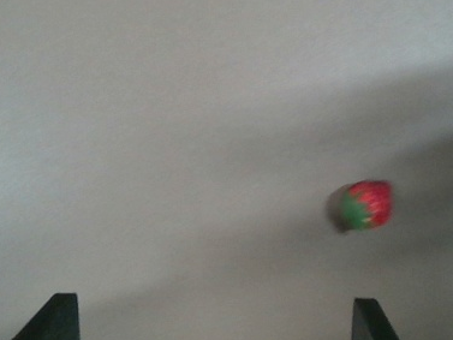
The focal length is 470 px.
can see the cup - no
true width of the strawberry - 3.4 centimetres
